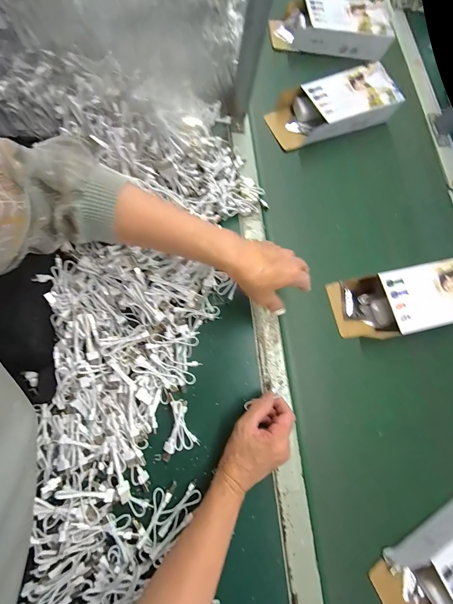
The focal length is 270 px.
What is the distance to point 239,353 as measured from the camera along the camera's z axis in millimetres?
408

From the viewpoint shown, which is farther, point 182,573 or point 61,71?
point 61,71

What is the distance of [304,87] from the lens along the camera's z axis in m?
0.502

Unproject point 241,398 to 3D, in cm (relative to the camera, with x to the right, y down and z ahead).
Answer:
(2.1, 14.2, 39.5)

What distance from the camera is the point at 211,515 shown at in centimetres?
29.7

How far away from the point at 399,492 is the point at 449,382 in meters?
0.213

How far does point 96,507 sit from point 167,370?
0.597 ft

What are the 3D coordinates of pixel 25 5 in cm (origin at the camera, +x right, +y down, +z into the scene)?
(-25.9, -38.3, 34.8)

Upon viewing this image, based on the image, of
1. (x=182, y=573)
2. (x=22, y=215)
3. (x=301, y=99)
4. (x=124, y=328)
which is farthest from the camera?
(x=301, y=99)

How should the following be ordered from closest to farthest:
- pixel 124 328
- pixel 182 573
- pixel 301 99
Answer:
pixel 182 573, pixel 124 328, pixel 301 99

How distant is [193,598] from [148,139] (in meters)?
0.503

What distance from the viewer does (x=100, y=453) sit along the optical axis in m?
0.323

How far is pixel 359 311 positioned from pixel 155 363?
34.8 cm

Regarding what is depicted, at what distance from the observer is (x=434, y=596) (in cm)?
33.6

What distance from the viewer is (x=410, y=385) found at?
1.683ft

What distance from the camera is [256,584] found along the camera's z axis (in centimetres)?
33.6

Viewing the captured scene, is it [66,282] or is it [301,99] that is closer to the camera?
[66,282]

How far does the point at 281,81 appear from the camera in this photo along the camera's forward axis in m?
0.620

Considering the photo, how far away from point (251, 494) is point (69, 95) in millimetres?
609

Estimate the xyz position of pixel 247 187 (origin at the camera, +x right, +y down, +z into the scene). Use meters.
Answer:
(0.037, -0.205, 0.482)

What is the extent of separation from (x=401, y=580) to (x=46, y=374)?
1.761 ft

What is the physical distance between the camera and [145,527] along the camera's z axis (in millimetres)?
334
